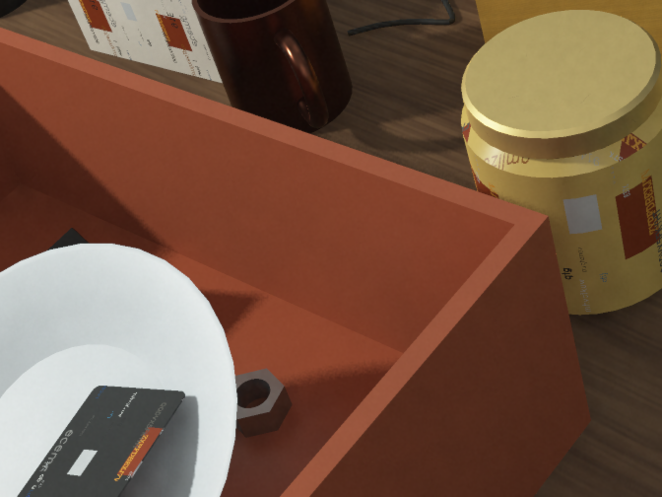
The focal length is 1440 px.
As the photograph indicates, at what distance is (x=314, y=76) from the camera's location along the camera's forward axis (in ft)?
2.376

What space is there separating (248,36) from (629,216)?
0.780 ft

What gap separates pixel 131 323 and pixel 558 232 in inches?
7.20

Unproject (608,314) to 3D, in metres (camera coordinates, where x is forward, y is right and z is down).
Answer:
(0.641, 0.123, 0.029)

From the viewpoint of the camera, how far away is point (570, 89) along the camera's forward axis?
585 mm

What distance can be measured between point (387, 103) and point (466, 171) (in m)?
0.078

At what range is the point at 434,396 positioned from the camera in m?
0.499

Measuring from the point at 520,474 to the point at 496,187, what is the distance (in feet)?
0.395

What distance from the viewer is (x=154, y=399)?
1.894 ft

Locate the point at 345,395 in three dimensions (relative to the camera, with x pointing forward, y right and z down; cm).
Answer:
(64.1, 0.6, 6.6)

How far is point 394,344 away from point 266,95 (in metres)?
0.182

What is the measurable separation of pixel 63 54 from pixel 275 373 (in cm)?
18.0

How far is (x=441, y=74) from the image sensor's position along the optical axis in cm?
79.3

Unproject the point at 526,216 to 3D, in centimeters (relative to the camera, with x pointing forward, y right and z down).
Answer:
(52.3, 7.1, -1.2)

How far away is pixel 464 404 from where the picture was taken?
51.6 cm

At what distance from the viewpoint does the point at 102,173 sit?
72.9 cm

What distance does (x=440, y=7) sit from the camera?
83.8 centimetres

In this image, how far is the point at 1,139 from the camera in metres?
0.787
